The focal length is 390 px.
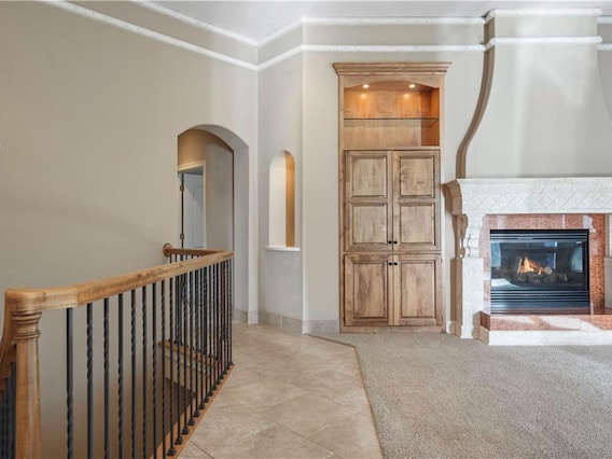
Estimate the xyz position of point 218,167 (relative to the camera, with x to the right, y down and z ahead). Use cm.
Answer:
(-125, -88, 557)

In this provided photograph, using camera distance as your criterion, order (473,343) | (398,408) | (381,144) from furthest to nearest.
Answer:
(381,144)
(473,343)
(398,408)

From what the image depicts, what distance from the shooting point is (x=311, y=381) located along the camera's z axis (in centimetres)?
294

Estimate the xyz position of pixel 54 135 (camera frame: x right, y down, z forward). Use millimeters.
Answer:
(-2152, -808, 3386)

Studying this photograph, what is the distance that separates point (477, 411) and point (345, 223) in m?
2.36

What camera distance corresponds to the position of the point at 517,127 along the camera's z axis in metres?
4.09

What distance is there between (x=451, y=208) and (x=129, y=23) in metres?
3.85

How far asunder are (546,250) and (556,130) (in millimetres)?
1297

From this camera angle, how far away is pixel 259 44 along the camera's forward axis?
4833 mm

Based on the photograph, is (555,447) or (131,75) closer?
(555,447)

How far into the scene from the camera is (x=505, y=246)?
13.9 ft

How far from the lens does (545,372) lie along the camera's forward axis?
3.03m

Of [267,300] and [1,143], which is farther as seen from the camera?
[267,300]

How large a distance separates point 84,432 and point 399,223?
382cm

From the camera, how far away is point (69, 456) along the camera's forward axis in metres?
1.24

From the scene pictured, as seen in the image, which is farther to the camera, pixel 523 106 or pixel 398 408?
pixel 523 106

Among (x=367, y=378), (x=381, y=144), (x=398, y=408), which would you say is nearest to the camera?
(x=398, y=408)

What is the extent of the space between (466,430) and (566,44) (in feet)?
13.4

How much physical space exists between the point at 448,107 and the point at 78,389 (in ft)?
15.4

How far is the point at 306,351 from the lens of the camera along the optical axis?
3.67 metres

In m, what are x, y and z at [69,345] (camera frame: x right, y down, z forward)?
(-0.74, 0.37, 1.24)

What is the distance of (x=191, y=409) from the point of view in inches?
92.6

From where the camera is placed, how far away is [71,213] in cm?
349
